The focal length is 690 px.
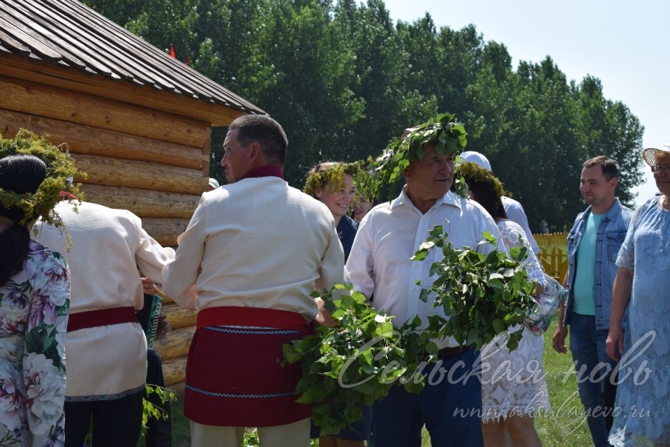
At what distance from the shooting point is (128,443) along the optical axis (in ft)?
12.5

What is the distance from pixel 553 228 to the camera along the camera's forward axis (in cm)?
5134

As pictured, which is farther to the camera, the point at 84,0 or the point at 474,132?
the point at 474,132

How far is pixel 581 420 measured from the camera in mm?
6723

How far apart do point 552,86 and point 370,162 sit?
58.4 meters

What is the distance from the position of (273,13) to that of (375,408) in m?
31.8

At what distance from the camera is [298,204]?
10.9 ft

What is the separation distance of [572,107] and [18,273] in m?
58.0

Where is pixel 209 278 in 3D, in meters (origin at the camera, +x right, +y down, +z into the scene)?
(-0.58, 0.25, 3.19)

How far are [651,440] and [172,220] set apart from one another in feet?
18.2

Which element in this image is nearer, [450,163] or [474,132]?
[450,163]

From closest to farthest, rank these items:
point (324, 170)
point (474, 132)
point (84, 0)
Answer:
point (324, 170) → point (84, 0) → point (474, 132)

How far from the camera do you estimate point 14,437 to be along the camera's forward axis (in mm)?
2641

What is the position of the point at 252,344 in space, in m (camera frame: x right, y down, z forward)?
(-0.37, 0.55, 3.12)

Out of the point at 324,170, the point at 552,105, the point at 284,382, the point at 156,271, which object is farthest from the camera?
the point at 552,105

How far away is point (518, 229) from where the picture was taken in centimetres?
466

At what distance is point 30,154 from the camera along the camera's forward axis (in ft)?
9.62

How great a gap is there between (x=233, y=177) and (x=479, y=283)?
1304 millimetres

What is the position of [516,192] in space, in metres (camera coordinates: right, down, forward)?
(12.62, -2.16, 48.06)

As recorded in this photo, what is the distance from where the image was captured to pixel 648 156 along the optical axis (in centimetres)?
478

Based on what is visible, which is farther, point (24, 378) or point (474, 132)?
point (474, 132)

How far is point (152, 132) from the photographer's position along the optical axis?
754 cm

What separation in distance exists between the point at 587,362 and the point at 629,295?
3.14 ft
